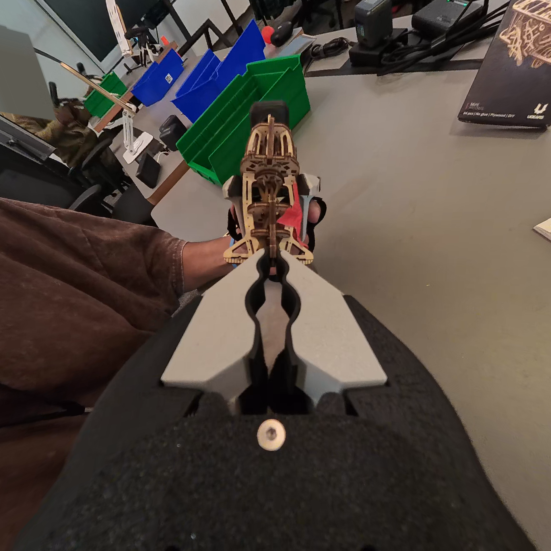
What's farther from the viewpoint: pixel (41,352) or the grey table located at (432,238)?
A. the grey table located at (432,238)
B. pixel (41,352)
A. the grey table located at (432,238)
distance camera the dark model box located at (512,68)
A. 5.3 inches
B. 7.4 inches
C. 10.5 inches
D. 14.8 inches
C. 10.5 inches
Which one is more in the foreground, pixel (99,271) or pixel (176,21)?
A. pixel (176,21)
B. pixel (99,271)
B. pixel (99,271)
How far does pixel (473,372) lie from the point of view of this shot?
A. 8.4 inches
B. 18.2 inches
A. 8.4 inches
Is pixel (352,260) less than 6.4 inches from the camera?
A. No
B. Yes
A. No
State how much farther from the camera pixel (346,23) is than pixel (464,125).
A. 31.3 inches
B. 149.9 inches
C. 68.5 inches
C. 68.5 inches
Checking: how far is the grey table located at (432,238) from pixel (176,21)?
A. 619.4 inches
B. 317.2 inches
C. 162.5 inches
C. 162.5 inches
